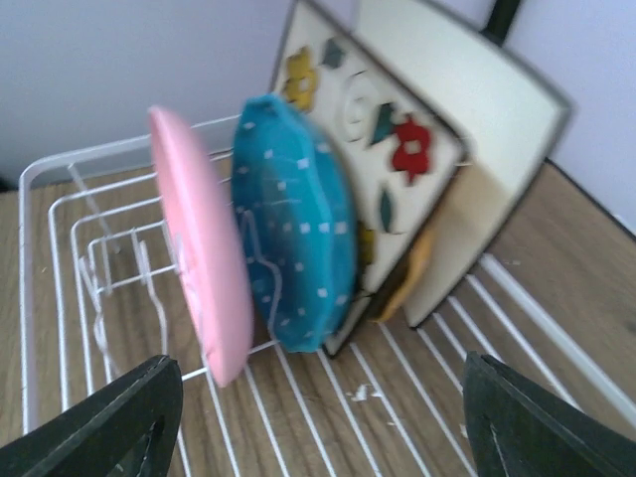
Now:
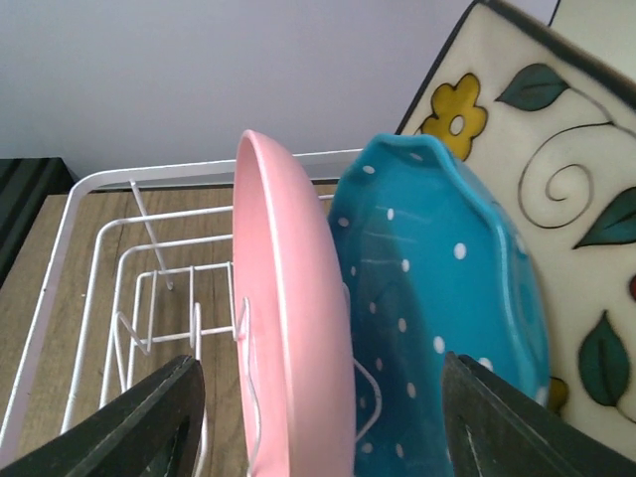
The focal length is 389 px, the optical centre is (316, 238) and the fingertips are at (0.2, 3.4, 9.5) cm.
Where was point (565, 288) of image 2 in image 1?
[366, 174]
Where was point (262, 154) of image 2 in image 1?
[167, 125]
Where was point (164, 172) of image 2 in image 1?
[93, 153]
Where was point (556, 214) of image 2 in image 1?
[355, 131]
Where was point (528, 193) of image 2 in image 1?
[341, 122]
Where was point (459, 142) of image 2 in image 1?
[306, 96]
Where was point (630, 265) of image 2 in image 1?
[388, 151]
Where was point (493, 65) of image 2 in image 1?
[313, 40]
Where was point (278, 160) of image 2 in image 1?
[179, 129]
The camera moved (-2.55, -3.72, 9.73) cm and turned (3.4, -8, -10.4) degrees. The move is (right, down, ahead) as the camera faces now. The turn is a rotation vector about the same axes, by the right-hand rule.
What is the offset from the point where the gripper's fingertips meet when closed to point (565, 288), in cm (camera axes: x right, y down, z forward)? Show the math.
Match in image 1: (366, 174)
Lens distortion: small
Without the rotation = (366, 174) rotated by (-3.4, 8, 10.4) degrees = (431, 211)
Disparity in x = 431 - 565 = -134 px
Pixels from centre = 431 - 316 = 115 px
Depth = (focal length * move right - pixels from centre * move ahead) / disparity = (389 * (-2.55) - 115 * 9.73) / (-134) = (-991.95 - 1118.95) / (-134) = -2110.9 / (-134) = 15.8 cm
Right of the camera ~ 10.3 cm
Down from the camera ~ 2.1 cm
From the fingertips = (right, down, depth) - fingertips = (10.3, 2.1, 15.8) - (0.2, 3.4, 9.5) = (10.1, -1.3, 6.3) cm
Would closing now pinch that exact spot? no
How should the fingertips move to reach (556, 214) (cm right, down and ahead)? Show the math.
Match in image 1: (355, 131)
Lens distortion: small
Without the rotation = (355, 131) rotated by (-3.4, 8, 10.4) degrees = (427, 167)
Disparity in x = 427 - 556 = -129 px
Pixels from centre = 427 - 316 = 111 px
Depth = (focal length * move right - pixels from centre * move ahead) / disparity = (389 * (-2.55) - 111 * 9.73) / (-129) = (-991.95 - 1080.03) / (-129) = -2071.98 / (-129) = 16.1 cm
Right of the camera = (x - centre x) * depth / focal length = (556 - 316) * 16.1 / 389 = 9.9 cm
Down from the camera = (y - centre y) * depth / focal length = (214 - 238) * 16.1 / 389 = -1.0 cm
From the fingertips = (right, down, depth) - fingertips = (9.9, -1.0, 16.1) - (0.2, 3.4, 9.5) = (9.7, -4.4, 6.6) cm
Would closing now pinch that exact spot? no
